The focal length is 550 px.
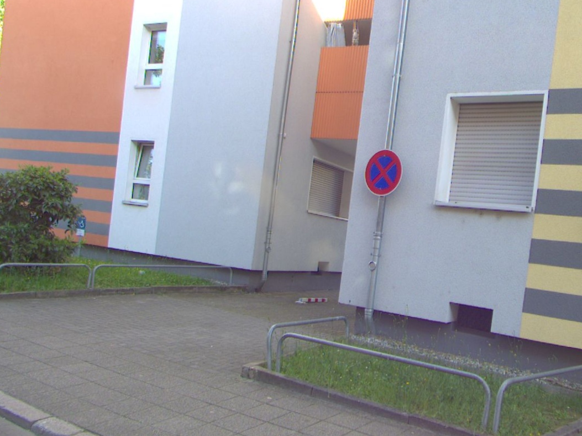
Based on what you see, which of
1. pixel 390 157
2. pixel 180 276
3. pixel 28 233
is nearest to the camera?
pixel 390 157

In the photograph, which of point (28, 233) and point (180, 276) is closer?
point (28, 233)

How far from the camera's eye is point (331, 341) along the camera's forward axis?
7.46 m

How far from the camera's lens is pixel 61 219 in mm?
10268

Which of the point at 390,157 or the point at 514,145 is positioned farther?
the point at 390,157

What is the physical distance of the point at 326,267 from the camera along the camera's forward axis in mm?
14862

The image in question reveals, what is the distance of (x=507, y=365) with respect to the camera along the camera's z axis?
608 cm

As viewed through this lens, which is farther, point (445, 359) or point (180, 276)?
point (180, 276)

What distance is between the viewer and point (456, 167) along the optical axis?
694 cm

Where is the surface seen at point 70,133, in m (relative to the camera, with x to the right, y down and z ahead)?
(-5.71, -2.10, 15.96)

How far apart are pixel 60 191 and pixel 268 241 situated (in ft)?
13.5

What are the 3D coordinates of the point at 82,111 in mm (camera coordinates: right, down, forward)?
(-5349, -2645, 15783)

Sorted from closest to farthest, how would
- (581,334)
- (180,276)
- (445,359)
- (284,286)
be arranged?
1. (581,334)
2. (445,359)
3. (180,276)
4. (284,286)

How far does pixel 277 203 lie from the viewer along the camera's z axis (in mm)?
12676

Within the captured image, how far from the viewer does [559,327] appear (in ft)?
18.4

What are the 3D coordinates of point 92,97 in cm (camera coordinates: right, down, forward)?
(-502, -296, 1559)

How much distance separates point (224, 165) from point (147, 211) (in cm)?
253

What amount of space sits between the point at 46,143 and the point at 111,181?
282 centimetres

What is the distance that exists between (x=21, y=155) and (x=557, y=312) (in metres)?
15.7

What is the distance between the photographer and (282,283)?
1337 cm

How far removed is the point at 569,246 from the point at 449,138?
80.6 inches

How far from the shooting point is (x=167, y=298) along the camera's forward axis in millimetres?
10263

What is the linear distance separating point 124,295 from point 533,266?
7186 mm
